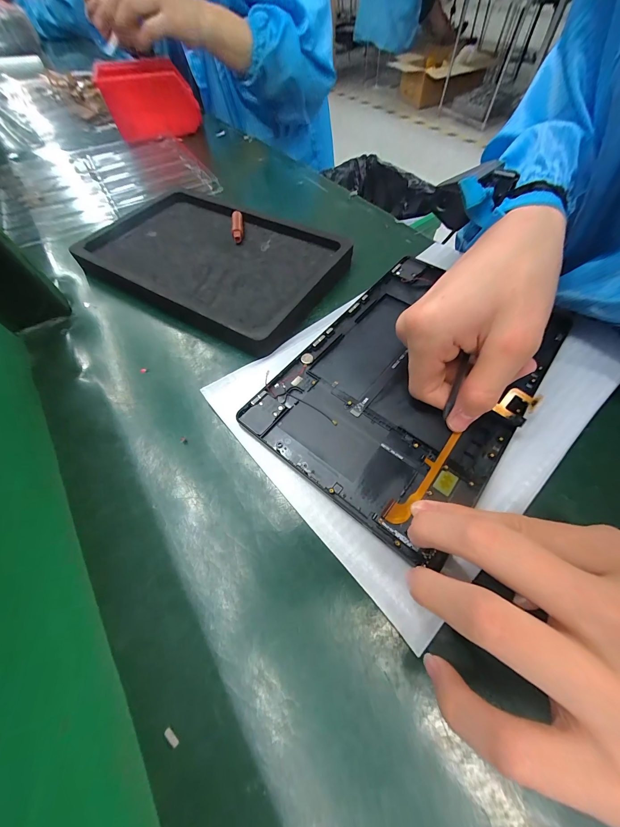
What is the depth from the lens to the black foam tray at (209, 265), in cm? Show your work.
Opposite edges: (74, 244), (307, 315)
True size parallel to the image plane ≈ 24.6 cm
Size in pixels = √((307 - 74)² + (315 - 244)²) = 244 px
Focal length ≈ 290 px
Distance = focal length · true size / size in pixels = 290 · 24.6 / 244 = 29.2 cm
